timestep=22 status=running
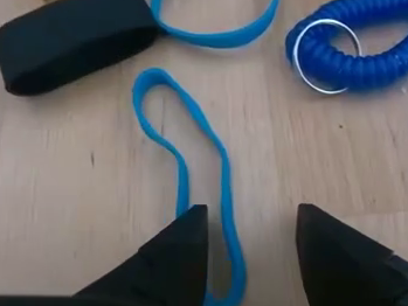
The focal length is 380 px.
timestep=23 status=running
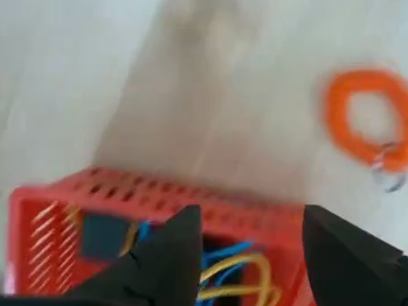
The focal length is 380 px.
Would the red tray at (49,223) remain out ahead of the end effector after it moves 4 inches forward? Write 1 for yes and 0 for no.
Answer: 0
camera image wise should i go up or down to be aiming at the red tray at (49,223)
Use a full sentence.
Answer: Per the wrist feed, pointing the jaws at the red tray at (49,223) needs a move down.
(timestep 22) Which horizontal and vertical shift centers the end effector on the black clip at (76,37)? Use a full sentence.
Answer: The lateral and vertical move bringing the gripper in line with the black clip at (76,37) is 2.2 inches to the left and 2.0 inches up.
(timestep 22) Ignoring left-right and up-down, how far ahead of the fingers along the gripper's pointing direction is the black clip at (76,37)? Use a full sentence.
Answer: Looking down the gripper's axis, the fingertips are behind the black clip at (76,37) by 1.4 inches.
